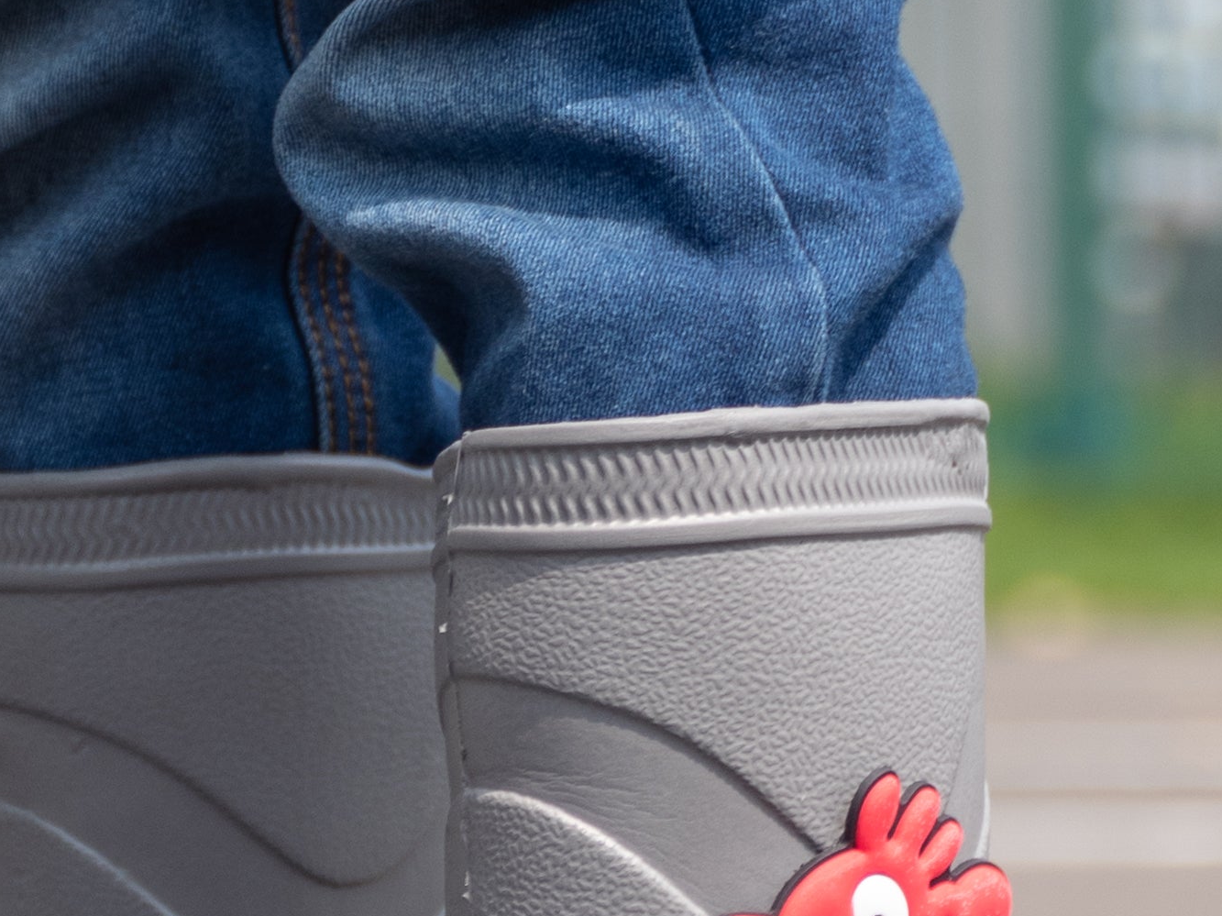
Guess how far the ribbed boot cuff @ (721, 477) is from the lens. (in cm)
127.1 centimetres
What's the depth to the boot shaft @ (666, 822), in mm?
1279 millimetres
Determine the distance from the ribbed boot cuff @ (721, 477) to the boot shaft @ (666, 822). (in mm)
58 millimetres
